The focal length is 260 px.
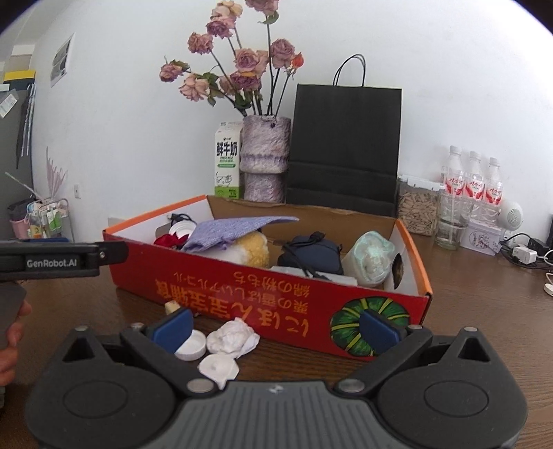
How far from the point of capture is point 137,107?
0.83 meters

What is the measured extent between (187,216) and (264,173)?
308mm

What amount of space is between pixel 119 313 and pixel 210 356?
125mm

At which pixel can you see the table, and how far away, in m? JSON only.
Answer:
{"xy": [484, 311], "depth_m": 0.246}

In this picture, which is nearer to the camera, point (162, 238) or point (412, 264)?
point (412, 264)

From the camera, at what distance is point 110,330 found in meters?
0.20

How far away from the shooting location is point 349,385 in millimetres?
56

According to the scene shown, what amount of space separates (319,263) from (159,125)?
34.73 inches

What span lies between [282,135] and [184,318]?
569 mm

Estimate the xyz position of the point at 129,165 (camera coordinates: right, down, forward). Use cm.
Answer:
(-64.1, -36.6, 94.1)

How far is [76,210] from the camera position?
1238 mm

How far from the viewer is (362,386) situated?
55 millimetres

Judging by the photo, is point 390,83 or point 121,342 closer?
point 121,342

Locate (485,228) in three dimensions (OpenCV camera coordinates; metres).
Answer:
(0.462, -0.046, 0.432)

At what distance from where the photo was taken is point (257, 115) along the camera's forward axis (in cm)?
56.0

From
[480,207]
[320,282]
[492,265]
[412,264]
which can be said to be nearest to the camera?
[320,282]

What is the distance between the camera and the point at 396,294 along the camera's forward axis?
0.16 m

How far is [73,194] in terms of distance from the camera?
121.3cm
